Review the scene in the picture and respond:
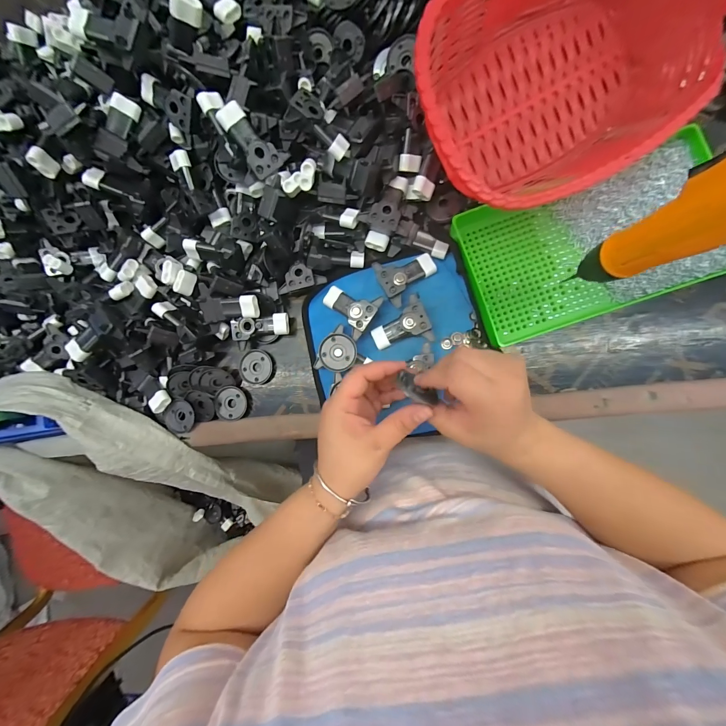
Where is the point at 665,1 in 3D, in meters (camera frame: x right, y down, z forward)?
(0.279, -0.334, 0.285)

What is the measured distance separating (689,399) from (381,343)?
1.043 ft

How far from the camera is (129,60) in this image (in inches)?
11.65

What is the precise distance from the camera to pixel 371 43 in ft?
1.159

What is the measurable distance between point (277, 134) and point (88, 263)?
0.995ft

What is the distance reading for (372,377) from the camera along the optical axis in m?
0.257

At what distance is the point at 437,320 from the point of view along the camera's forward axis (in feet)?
1.158

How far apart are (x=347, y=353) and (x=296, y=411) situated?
0.101 m

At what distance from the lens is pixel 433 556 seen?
22.2 centimetres

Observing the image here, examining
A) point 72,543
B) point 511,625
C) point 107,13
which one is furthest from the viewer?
point 72,543

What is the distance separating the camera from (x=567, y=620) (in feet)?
0.566

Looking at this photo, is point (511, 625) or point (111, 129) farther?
point (111, 129)

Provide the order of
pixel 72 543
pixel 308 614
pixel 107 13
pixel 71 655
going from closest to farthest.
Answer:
pixel 308 614, pixel 107 13, pixel 72 543, pixel 71 655

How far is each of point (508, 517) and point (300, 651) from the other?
0.170 m

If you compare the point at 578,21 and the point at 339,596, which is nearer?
the point at 339,596

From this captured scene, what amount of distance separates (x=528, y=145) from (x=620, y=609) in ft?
1.292

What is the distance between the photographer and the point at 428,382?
0.238 m

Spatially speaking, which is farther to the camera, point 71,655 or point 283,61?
point 71,655

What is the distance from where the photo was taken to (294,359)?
1.256 feet

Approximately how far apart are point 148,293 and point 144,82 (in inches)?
8.60

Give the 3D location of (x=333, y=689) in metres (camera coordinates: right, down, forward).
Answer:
(-0.016, 0.175, 0.166)

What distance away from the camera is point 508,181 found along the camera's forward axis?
32.7 cm

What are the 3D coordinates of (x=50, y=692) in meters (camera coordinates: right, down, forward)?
(-0.539, 0.569, 0.533)
